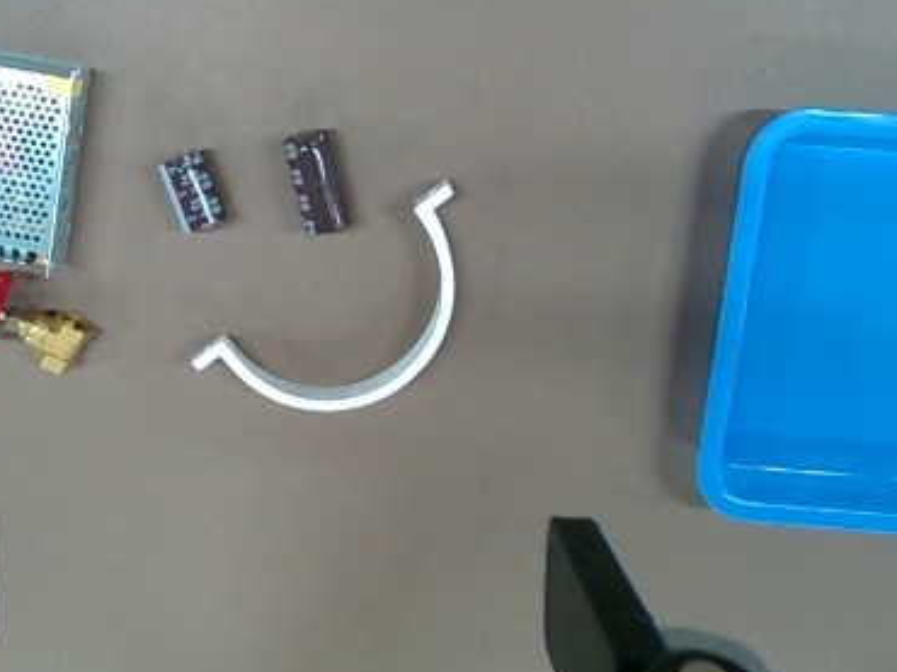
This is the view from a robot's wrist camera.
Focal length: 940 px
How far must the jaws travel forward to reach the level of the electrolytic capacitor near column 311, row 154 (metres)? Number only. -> 0.416
